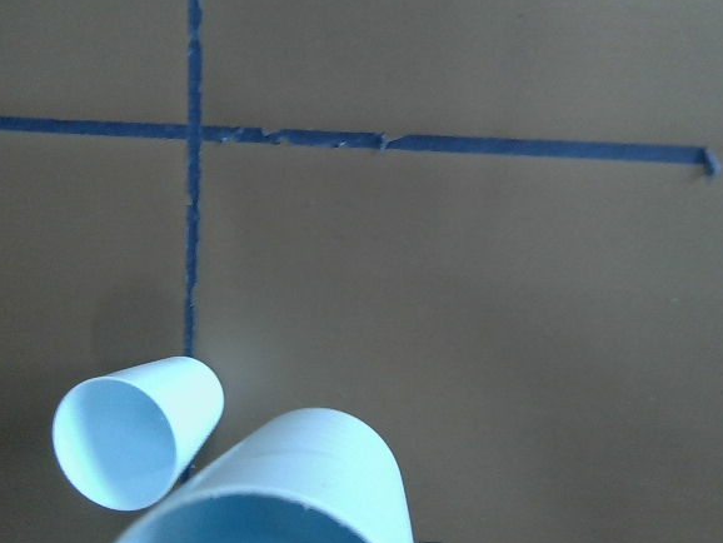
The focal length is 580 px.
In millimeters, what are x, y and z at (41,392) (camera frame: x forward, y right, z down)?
(427, -235, 89)

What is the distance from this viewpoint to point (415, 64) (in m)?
0.346

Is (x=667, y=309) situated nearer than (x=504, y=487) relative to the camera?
Yes

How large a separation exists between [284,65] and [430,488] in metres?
0.286

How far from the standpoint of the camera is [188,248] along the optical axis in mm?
389

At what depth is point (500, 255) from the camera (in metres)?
0.351

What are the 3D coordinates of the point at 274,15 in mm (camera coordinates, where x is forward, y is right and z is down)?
(358, -54, -159)

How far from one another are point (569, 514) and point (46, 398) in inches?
14.65

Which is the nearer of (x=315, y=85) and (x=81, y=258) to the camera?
(x=315, y=85)

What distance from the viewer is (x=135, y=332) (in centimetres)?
40.5

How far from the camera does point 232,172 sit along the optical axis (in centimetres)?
37.7

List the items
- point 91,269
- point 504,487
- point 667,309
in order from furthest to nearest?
point 91,269, point 504,487, point 667,309

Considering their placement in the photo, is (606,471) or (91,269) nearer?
(606,471)

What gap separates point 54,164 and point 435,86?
266mm

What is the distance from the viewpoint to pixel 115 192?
15.52 inches

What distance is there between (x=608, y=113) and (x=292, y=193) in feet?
0.638

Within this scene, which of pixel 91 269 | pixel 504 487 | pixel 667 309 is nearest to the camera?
pixel 667 309

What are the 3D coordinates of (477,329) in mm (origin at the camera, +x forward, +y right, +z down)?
(359, 72, 36)

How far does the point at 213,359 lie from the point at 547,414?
22.1cm

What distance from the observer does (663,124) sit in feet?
1.065

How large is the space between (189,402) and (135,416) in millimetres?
54

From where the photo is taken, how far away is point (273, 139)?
14.51 inches

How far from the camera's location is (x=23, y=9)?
0.390m
